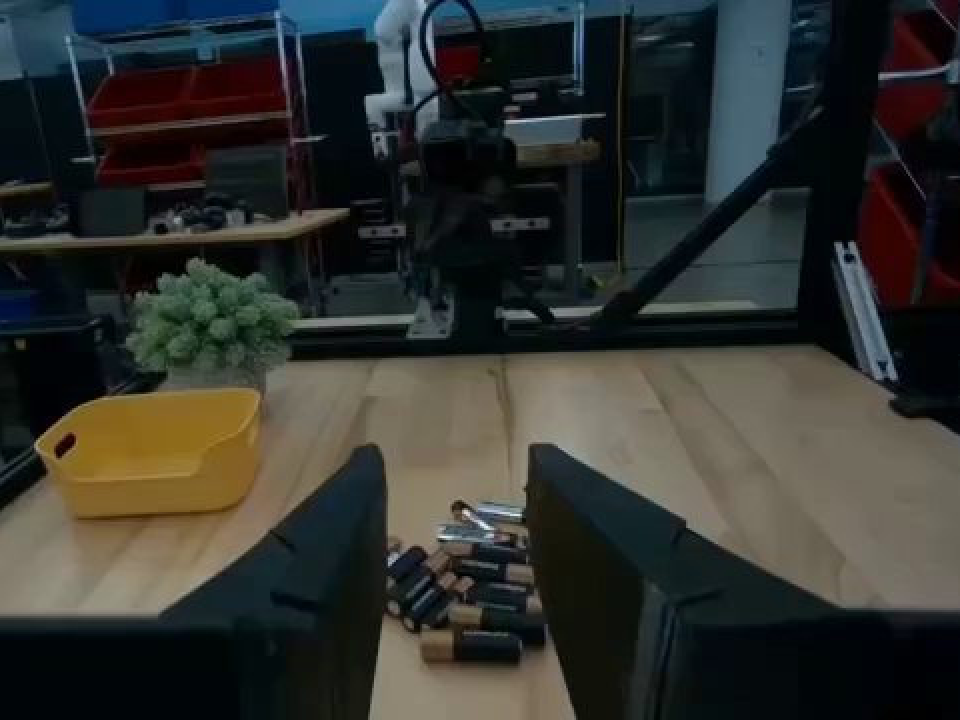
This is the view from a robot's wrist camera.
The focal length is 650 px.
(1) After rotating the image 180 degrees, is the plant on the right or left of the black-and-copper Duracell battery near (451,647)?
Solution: right
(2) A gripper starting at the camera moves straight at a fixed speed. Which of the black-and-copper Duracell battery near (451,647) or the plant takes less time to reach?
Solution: the black-and-copper Duracell battery
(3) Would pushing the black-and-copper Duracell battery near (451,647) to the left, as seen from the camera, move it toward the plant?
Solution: yes
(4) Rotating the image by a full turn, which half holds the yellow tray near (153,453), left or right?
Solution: left
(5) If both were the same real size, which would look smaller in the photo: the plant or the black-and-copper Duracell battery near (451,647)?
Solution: the plant
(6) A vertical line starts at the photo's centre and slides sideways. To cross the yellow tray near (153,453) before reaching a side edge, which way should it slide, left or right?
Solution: left
